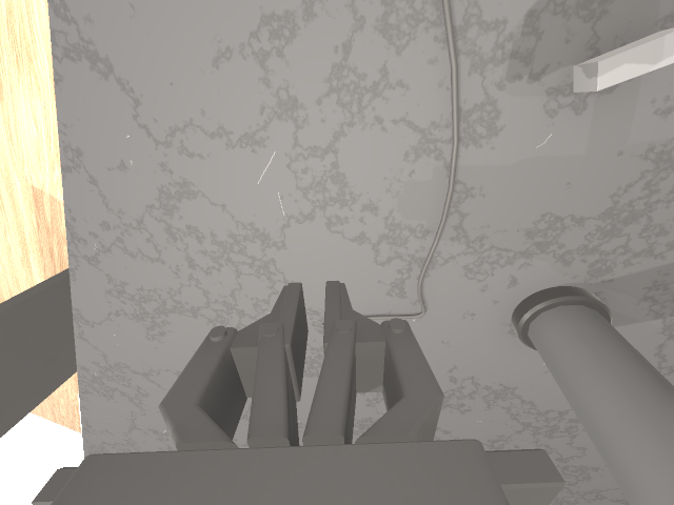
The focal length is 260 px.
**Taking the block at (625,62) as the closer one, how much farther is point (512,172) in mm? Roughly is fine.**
68 millimetres farther.

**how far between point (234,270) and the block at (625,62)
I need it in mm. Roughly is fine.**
About 407 millimetres.

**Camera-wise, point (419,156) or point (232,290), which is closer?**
Should be point (419,156).

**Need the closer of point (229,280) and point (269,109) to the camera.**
Point (269,109) is in front.

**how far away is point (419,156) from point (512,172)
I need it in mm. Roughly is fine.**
Looks like 85 millimetres.

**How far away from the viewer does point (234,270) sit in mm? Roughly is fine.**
I'd estimate 352 millimetres.

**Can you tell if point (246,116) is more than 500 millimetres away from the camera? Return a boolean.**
False

